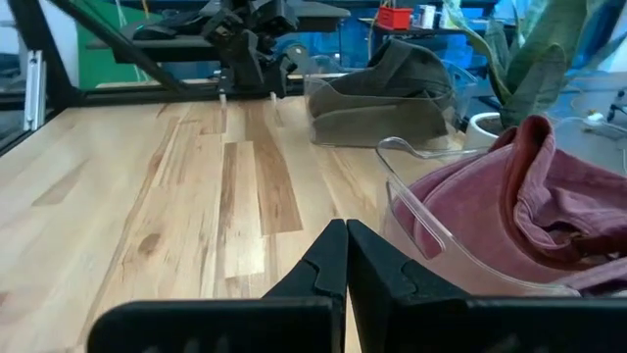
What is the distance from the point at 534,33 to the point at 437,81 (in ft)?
0.51

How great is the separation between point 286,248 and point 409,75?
29.2 centimetres

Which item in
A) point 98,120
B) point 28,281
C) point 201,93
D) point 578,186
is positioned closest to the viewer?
point 28,281

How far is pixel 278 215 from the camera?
359 millimetres

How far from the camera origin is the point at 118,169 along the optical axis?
43.9 cm

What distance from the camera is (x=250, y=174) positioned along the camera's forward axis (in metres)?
0.43

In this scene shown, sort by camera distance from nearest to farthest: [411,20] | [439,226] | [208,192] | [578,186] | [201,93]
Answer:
[439,226] < [578,186] < [208,192] < [201,93] < [411,20]

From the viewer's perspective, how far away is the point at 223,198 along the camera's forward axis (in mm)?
385

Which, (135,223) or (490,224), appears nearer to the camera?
(490,224)

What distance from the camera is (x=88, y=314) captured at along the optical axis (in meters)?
0.24

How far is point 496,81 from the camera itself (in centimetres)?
35.9

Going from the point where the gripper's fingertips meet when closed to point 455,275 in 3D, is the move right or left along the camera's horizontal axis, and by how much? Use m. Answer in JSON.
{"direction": "right", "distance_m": 0.068}

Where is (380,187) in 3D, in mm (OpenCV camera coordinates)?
(78, 13, 408)

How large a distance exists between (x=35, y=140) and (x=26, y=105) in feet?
0.35

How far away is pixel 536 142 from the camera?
11.40 inches

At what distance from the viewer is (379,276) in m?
0.07

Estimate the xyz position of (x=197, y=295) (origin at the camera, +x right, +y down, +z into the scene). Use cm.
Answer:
(-10.2, 9.8, 26.2)

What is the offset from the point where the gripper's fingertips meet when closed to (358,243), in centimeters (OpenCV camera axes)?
(0.0, -0.1, -2.5)

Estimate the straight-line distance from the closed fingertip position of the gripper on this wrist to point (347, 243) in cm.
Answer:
2.4

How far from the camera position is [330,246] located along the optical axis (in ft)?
0.27

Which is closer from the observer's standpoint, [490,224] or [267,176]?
[490,224]

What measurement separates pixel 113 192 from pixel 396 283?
1.395 feet

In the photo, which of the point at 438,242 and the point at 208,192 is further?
the point at 208,192

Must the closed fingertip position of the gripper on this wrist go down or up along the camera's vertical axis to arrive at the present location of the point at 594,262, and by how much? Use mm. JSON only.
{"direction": "down", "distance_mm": 37}

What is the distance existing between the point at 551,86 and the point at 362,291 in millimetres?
359

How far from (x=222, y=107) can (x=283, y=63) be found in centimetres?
19.1

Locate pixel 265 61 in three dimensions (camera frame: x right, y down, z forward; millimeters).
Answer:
(-94, -202, 549)
